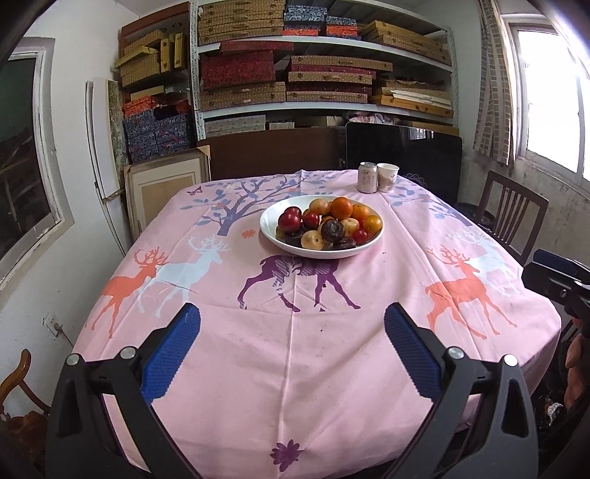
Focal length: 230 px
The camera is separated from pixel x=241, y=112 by 4 ft.
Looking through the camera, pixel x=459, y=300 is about 1 ft away.
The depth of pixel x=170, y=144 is 4 ft.
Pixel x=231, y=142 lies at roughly 4 ft from the camera.
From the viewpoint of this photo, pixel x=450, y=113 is 4 ft away.
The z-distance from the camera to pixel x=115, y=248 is 4 ft.
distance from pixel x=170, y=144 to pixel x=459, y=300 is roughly 6 ft
